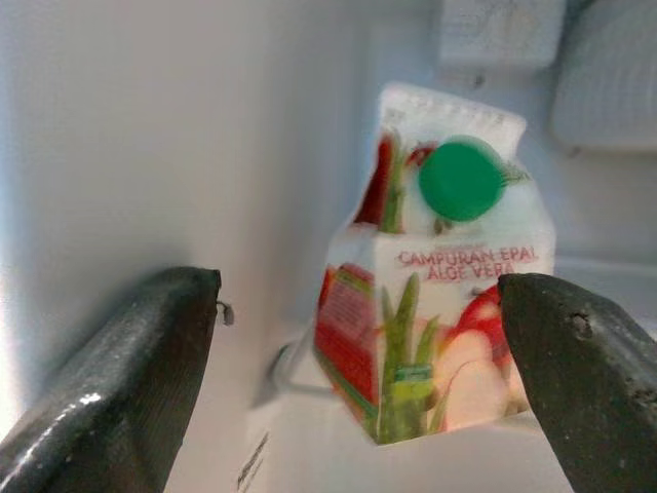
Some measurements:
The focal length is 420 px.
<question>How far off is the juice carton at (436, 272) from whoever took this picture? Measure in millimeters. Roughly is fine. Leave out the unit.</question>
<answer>134</answer>
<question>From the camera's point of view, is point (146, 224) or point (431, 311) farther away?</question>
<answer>point (431, 311)</answer>
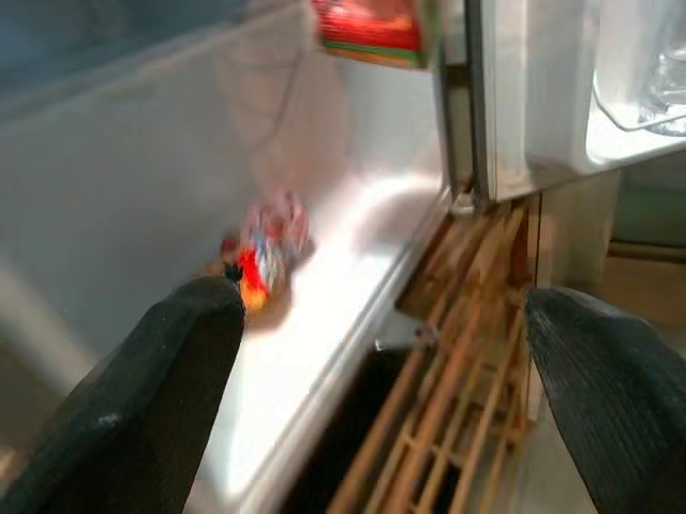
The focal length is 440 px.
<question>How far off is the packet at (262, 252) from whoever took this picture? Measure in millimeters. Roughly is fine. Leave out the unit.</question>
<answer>311</answer>
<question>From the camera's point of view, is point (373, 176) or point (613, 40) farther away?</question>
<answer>point (373, 176)</answer>
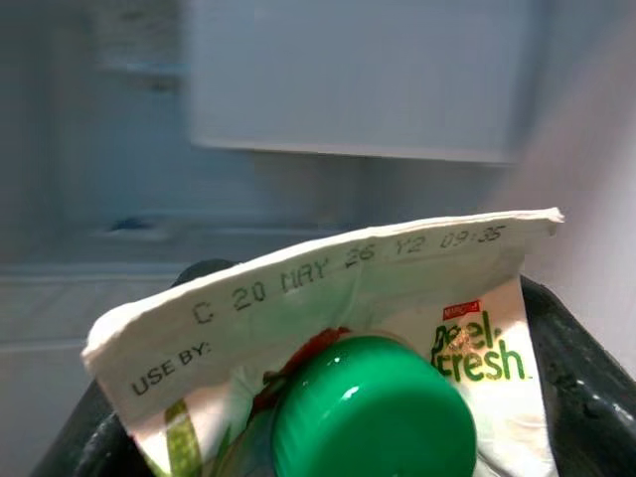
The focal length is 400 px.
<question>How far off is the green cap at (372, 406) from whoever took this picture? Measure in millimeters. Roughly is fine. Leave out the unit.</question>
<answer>57</answer>
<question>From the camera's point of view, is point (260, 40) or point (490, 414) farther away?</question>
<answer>point (260, 40)</answer>
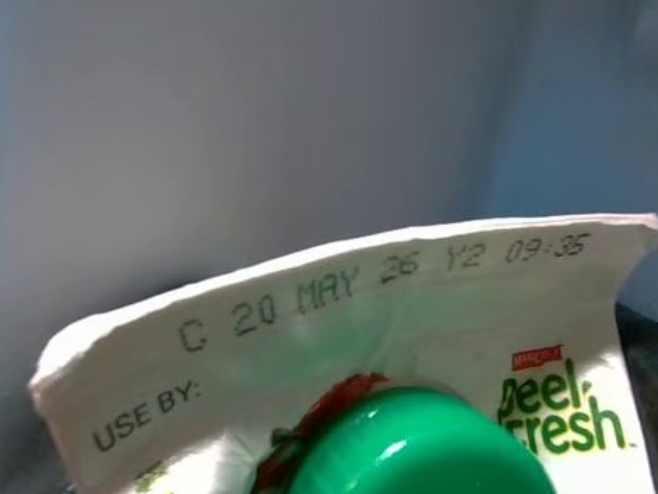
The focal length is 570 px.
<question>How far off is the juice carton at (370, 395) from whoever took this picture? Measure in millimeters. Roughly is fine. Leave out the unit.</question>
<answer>68</answer>
